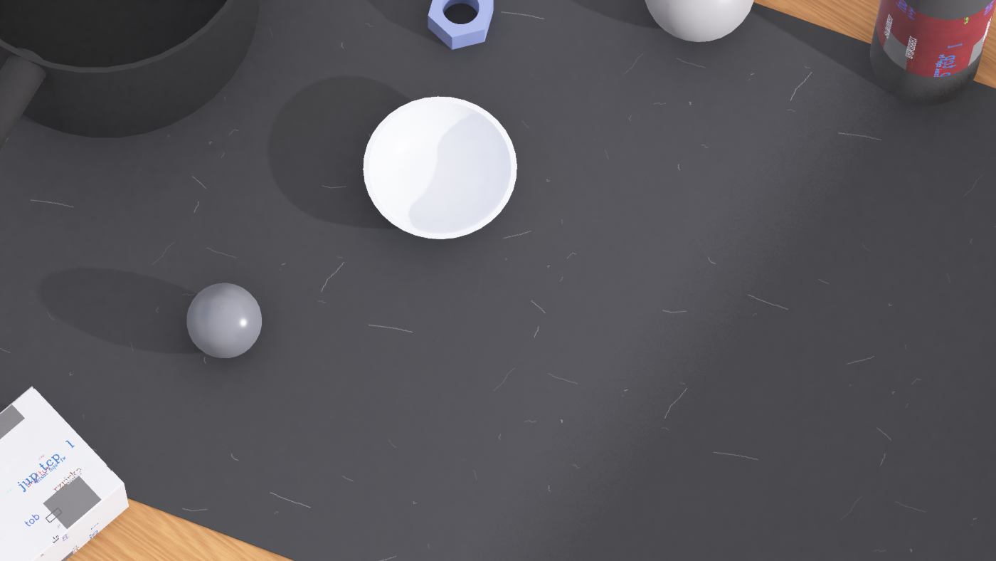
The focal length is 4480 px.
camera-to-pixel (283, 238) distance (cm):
241
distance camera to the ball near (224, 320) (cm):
236
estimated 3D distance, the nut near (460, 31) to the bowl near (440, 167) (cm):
8
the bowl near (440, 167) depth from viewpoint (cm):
243
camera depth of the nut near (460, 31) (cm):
244
